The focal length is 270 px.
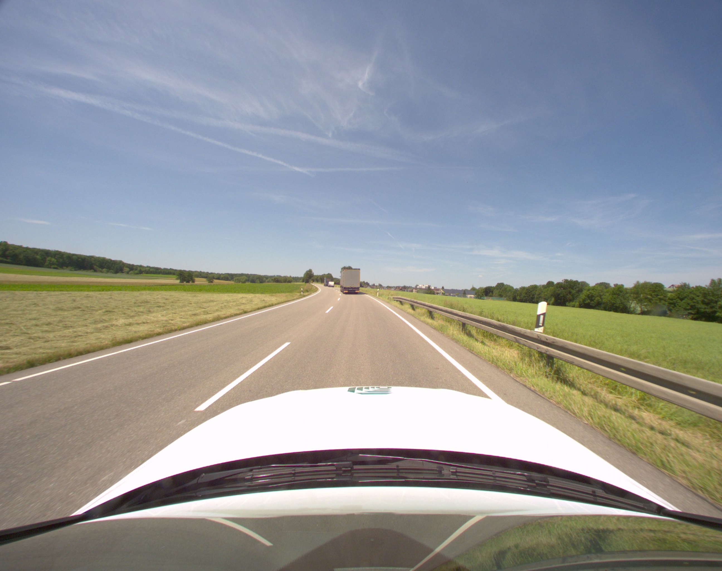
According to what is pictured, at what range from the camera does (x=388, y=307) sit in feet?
61.0

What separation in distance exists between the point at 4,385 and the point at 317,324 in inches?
296

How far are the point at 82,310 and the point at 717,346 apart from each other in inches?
1528

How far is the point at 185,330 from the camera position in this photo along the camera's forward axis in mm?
9638

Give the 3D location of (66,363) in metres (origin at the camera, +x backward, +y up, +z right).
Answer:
(-5.60, -1.62, -6.22)

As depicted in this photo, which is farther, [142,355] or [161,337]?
[161,337]

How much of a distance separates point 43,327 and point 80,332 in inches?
106

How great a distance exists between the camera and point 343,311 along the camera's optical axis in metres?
15.6

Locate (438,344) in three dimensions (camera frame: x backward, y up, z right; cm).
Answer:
(-690, -152, 186)

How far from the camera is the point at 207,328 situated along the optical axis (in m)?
10.1

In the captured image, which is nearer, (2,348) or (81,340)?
(2,348)

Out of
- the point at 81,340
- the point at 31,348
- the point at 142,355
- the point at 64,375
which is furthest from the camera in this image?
the point at 81,340

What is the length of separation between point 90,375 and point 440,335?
7.79m

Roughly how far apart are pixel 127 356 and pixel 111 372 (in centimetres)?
136

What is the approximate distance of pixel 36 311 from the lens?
20.0 meters

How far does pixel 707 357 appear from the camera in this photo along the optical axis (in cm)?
962

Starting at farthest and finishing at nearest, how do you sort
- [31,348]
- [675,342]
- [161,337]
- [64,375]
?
[675,342] > [31,348] > [161,337] > [64,375]

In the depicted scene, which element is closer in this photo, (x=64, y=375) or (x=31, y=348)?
(x=64, y=375)

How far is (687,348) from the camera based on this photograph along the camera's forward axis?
11198 mm

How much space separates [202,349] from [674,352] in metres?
16.1

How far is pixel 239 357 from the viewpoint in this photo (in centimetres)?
594

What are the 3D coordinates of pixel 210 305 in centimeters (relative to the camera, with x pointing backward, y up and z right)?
(-2775, -221, -1598)

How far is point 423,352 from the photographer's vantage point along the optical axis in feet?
19.7
